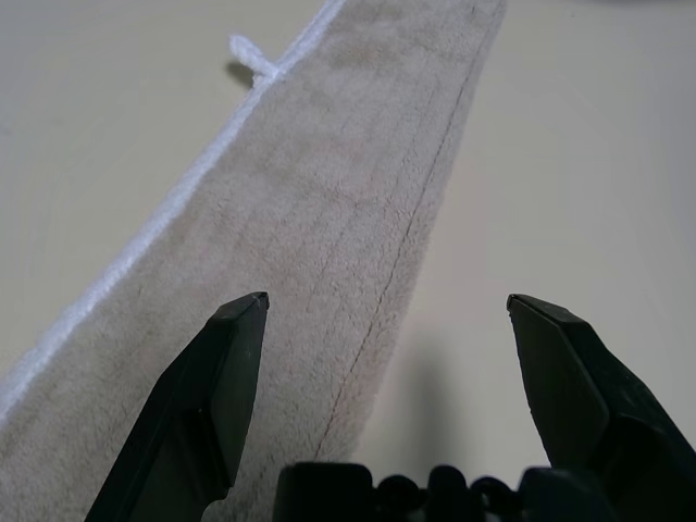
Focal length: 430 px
[request] Is the spot at pixel (649, 500) less than 10 cm away from where the picture was taken?
A) Yes
B) No
[reply] A
[request] How distant is the spot at pixel (693, 82) from the spot at pixel (225, 154)?
A) 16.0 cm
B) 59.2 cm
C) 8.3 cm
D) 30.8 cm
[reply] D
[request] Estimate the distance between the camera and the spot at pixel (693, 82).
A) 28.3 cm
B) 57.0 cm
C) 14.0 cm
[reply] A
[request] How much farther from the viewer is the spot at pixel (364, 39) than the spot at pixel (347, 360)?
A) 19.1 cm
B) 11.6 cm
[reply] B
